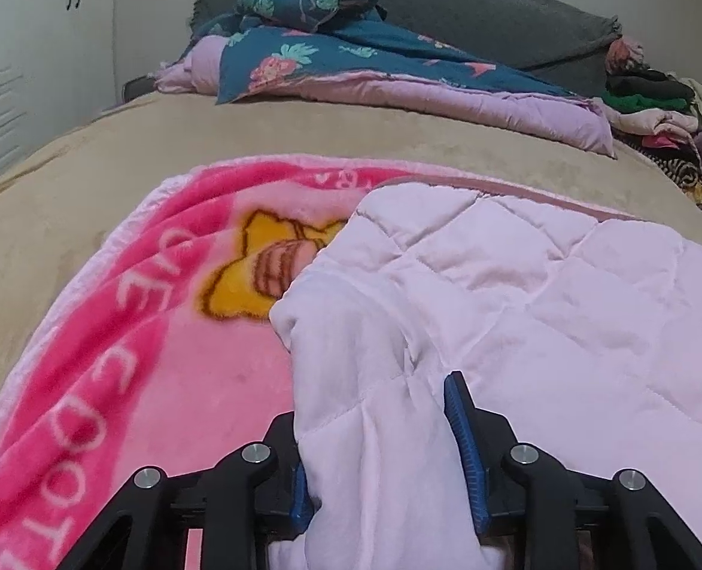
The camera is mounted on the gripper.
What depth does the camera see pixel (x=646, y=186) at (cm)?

72.1

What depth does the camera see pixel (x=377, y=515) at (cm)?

7.0

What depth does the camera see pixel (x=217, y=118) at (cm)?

78.5

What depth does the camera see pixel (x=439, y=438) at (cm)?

8.8

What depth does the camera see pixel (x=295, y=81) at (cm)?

89.3

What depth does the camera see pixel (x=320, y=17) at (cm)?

95.9

